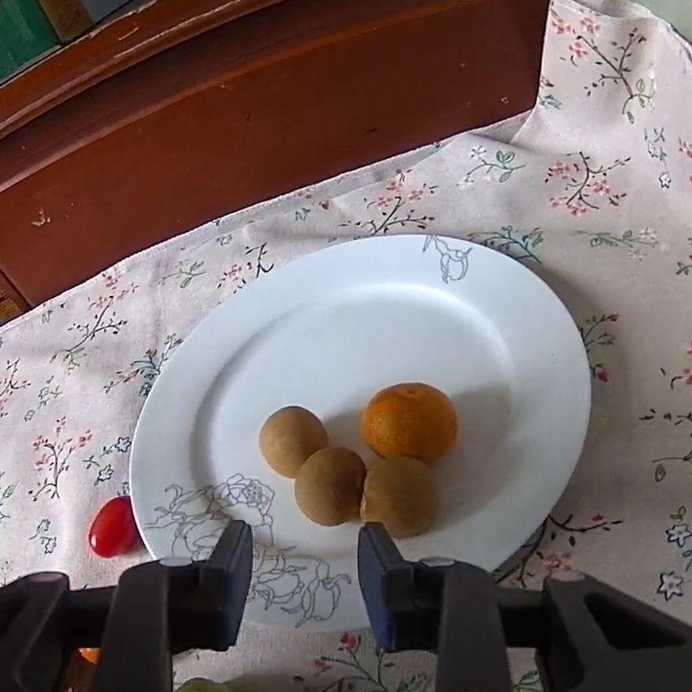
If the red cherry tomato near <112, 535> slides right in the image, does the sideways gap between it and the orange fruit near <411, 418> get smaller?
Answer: Yes.
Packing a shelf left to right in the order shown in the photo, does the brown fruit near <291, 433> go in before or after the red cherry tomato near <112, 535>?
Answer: After.
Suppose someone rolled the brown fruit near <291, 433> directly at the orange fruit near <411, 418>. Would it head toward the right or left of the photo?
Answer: Right.
